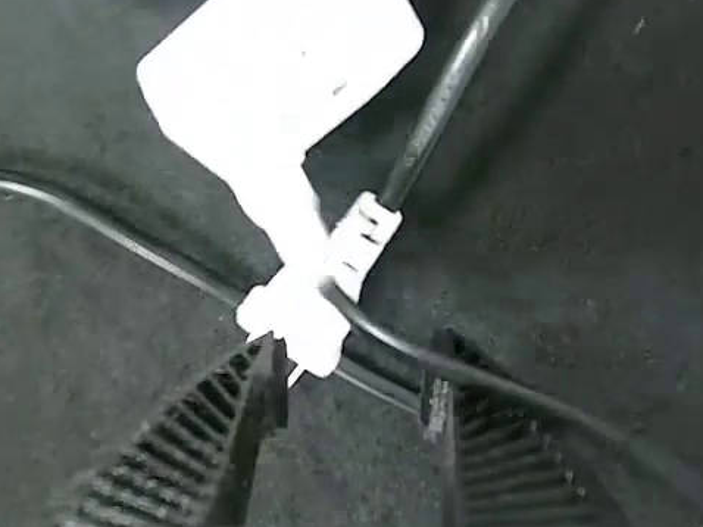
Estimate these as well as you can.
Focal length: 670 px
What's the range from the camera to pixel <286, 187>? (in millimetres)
approx. 118 mm
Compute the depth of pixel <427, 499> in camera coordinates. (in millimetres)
approx. 159 mm
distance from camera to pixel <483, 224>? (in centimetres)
approx. 14.2 cm
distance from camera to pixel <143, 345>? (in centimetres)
approx. 16.0 cm
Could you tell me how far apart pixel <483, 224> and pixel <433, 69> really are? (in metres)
approx. 0.034 m
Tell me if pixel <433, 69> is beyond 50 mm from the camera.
yes
